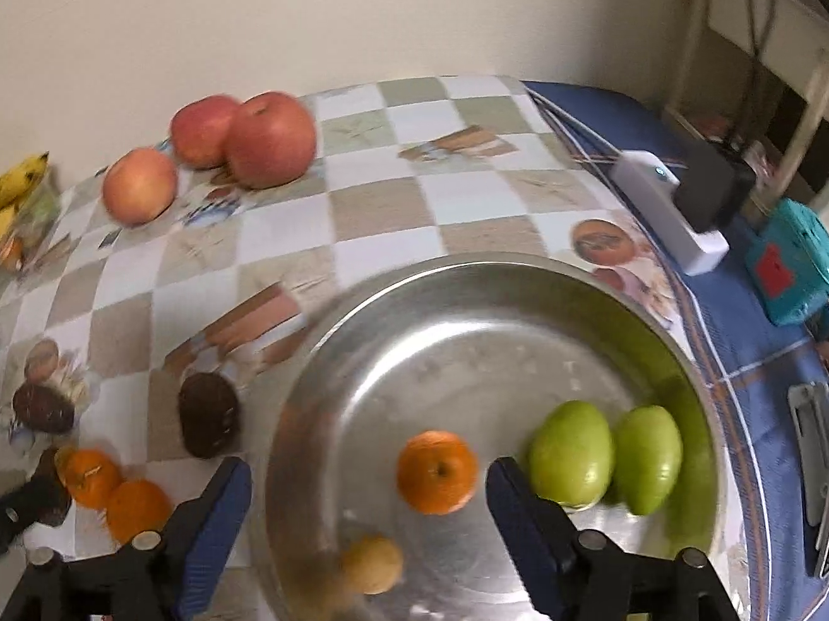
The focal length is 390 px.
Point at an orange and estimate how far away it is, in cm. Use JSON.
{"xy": [435, 470], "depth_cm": 15.5}
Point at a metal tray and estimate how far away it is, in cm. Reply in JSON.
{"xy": [474, 345], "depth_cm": 20.6}
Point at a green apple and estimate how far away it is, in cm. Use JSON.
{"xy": [572, 445], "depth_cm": 14.6}
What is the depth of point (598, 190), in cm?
24.1
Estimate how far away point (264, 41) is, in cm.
28.7
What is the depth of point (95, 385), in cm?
22.7
